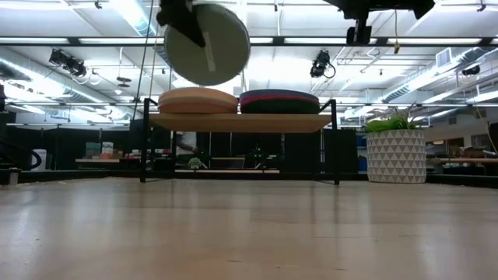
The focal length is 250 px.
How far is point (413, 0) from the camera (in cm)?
46.9
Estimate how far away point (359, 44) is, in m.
0.48
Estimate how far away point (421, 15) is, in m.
0.49
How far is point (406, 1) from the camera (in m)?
0.47
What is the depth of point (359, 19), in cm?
48.1
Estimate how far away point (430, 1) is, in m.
0.47
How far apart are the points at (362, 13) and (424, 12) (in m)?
0.14
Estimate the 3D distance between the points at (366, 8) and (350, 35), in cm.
5.9
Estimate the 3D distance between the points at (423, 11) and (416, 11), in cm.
1.7
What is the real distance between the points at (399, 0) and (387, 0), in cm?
2.2
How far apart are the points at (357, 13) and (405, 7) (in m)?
0.11
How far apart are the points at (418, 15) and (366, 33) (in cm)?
12.7
